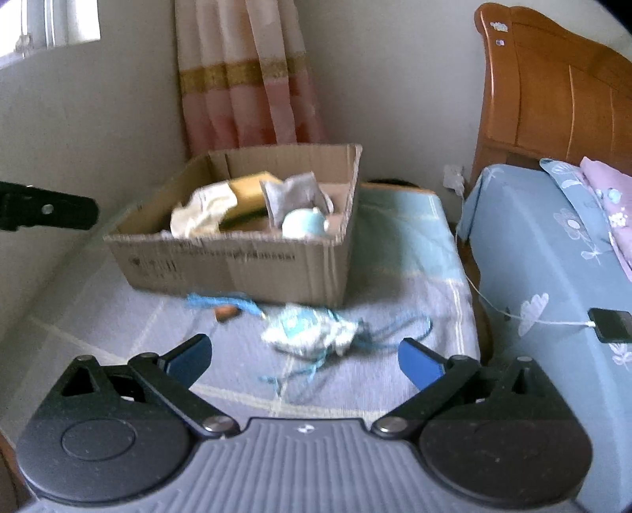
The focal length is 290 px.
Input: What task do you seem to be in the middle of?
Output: I seem to be sorting small items into or out of an open box.
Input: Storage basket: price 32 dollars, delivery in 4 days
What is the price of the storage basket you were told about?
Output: 32 dollars
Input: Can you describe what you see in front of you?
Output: My gripper faces a cloth-covered surface with an open cardboard box of small items, a patterned pouch with blue cords in front of it, and a bed with a wooden headboard to the right.
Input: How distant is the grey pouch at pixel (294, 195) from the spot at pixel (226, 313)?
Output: Roughly 16.0 cm.
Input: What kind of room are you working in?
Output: A bedroom
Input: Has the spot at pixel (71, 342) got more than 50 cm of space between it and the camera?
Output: No
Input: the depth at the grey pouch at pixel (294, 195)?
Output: Around 34.0 cm.
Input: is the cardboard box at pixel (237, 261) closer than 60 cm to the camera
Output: Yes
